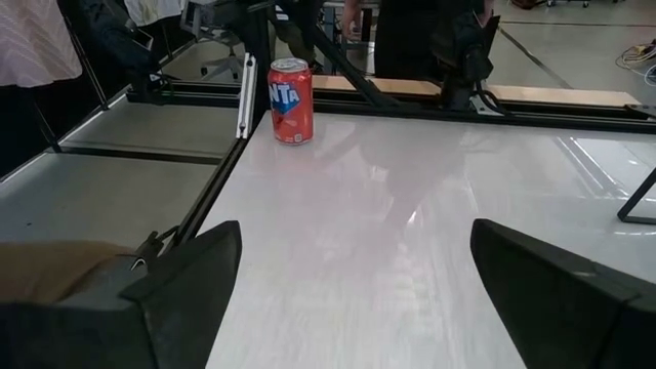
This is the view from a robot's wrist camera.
Set the gripper width for the red can: how wide is it? Roughly is fine. Tell me briefly.
The real-world width of the red can is close to 0.06 m.
Range to the red can? Roughly is fine. Tell me briefly.
The red can appears at a camera distance of 0.49 m.
Longest side of the red can — how long? Roughly is fine. Tell me briefly.
Physically, the red can is about 0.13 m in length.
